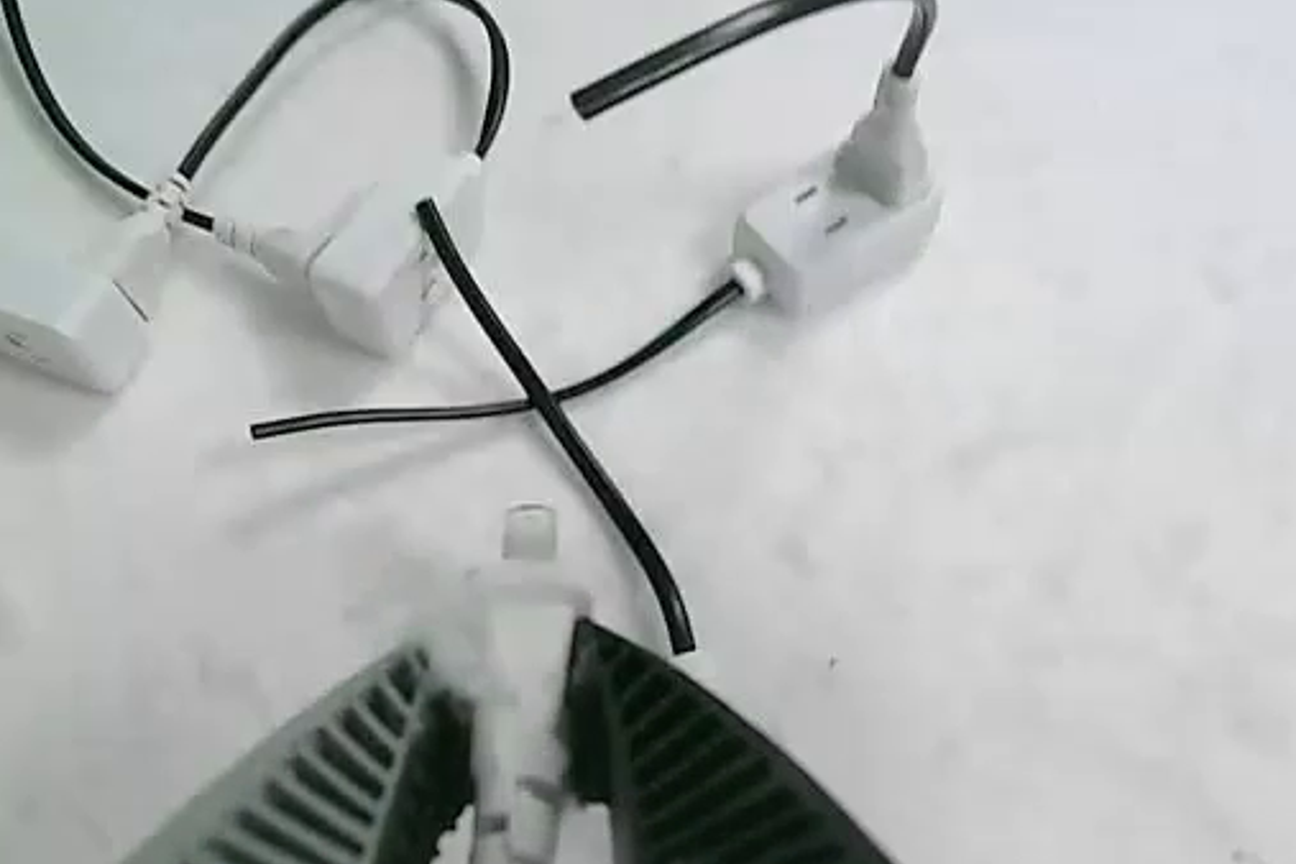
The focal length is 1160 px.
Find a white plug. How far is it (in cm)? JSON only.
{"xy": [849, 223], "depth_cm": 26.8}
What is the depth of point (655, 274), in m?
0.279
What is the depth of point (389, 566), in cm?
25.1
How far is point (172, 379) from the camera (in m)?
0.270
